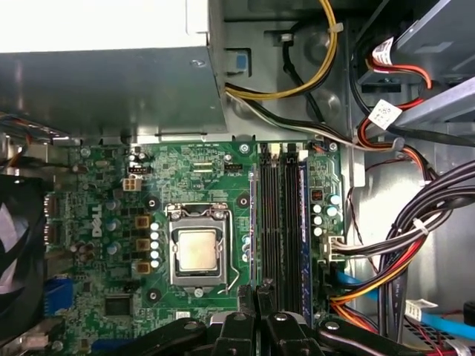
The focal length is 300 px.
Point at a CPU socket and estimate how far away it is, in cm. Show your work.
Pixel: (200, 229)
Endpoints: (198, 204), (201, 287)
Apparent span = √((201 − 198)² + (287 − 204)²) = 83 px
Actual span ≈ 6.6 cm
Depth = focal length × actual span / apparent span = 300 × 6.6 / 83 = 23.9 cm
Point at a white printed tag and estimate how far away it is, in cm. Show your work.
Pixel: (384, 113)
Endpoints: (374, 107), (394, 120)
Apparent span = √((394 − 374)² + (120 − 107)²) = 24 px
Actual span ≈ 1.3 cm
Depth = focal length × actual span / apparent span = 300 × 1.3 / 24 = 16.2 cm
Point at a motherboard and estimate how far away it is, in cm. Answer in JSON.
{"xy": [165, 226], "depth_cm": 23.9}
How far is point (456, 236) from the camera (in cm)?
25.4
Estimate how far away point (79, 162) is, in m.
0.244
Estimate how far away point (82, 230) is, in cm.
24.1
